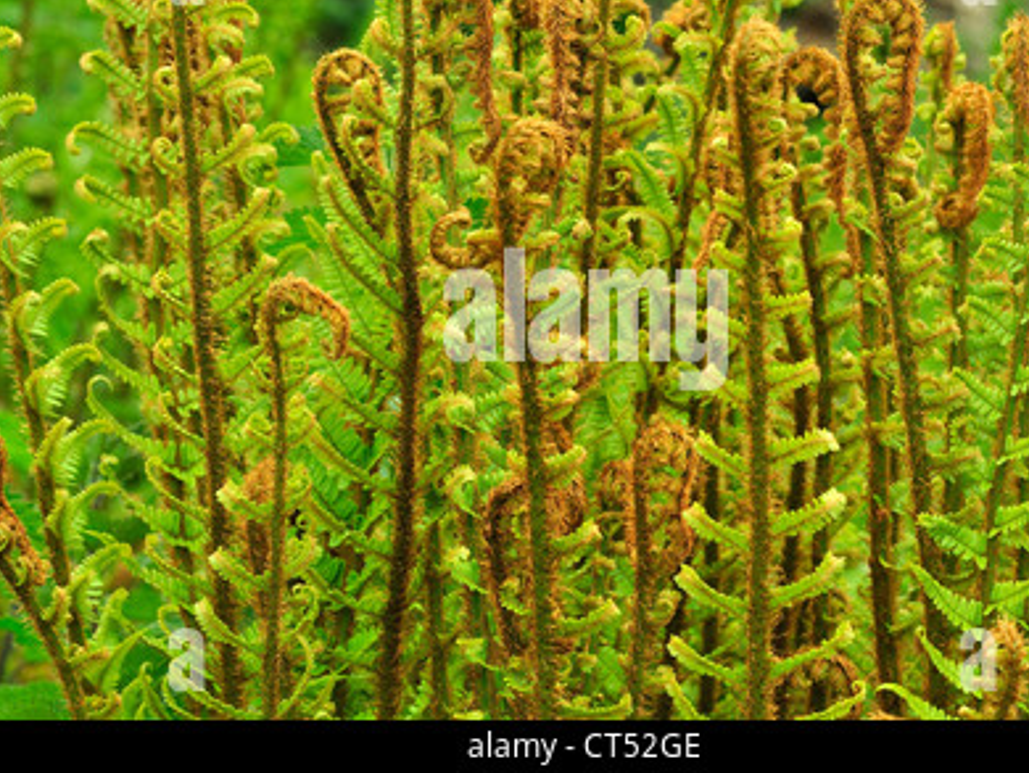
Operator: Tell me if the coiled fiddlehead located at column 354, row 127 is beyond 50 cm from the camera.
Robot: Yes
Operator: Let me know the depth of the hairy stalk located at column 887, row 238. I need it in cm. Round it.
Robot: Around 136 cm.
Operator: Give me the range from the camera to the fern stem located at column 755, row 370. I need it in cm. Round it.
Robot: Estimated at 130 cm.
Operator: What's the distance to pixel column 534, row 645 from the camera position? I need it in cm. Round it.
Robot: Estimated at 136 cm.
